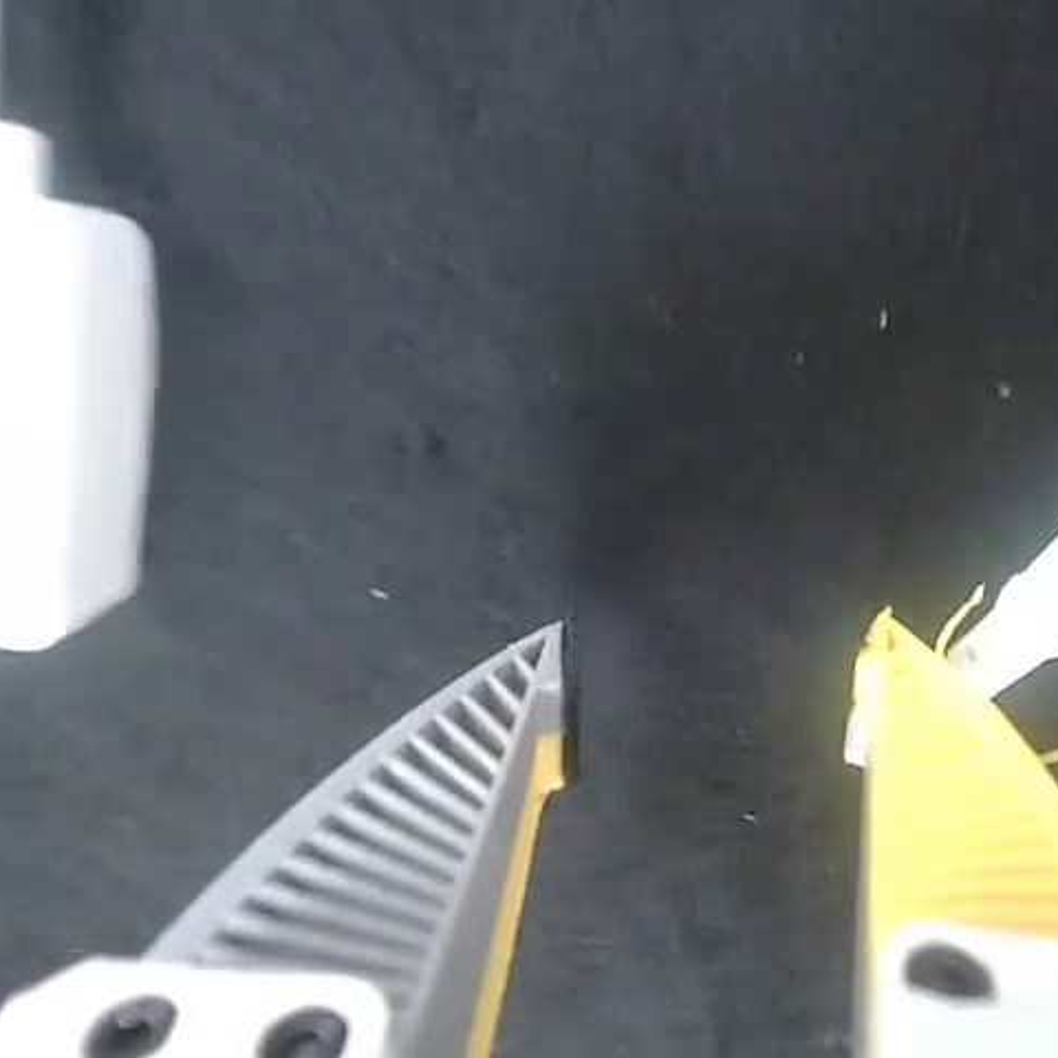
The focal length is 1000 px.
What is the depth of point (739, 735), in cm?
13.4
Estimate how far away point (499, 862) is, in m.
0.094
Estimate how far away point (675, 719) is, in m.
0.134
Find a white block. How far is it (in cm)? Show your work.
Location: (62, 419)
Opposite edges: (77, 203), (77, 631)
Span in pixels = 631 - 203 = 428 px
True span ≈ 5.1 cm
Distance from the camera = focal length · true span / span in pixels = 1000 · 5.1 / 428 = 11.9 cm
